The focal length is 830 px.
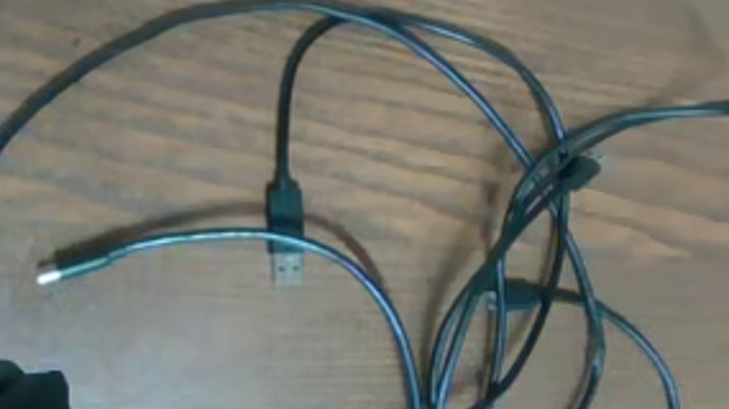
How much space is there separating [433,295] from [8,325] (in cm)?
17.5

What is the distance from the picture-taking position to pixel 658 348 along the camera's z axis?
0.436 meters

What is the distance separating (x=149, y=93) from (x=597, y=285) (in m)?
0.238

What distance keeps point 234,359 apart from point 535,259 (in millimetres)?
153

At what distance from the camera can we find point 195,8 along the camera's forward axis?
35.4 cm

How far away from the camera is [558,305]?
16.30 inches

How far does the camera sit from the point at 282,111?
0.365 meters

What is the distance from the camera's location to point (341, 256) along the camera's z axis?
1.205ft

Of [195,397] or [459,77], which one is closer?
[195,397]

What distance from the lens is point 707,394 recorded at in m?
0.446

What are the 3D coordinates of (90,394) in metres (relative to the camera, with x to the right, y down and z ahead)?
(-0.102, 0.071, 0.331)

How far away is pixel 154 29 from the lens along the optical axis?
347 mm

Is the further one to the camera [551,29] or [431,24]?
[551,29]

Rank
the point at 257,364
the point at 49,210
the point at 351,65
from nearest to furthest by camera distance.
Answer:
the point at 49,210
the point at 257,364
the point at 351,65

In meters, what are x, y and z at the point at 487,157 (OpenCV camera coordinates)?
(0.061, -0.023, 0.404)

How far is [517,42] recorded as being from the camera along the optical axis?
1.363ft

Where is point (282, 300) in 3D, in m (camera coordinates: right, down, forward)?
(-0.034, 0.040, 0.361)

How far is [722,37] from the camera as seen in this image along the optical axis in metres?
0.471

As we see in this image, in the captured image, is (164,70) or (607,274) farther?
(607,274)

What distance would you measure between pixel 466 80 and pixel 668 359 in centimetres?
18.4

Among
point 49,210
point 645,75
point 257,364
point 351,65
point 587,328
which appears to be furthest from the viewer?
point 645,75

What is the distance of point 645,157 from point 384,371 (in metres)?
0.186

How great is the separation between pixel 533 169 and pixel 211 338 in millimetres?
171
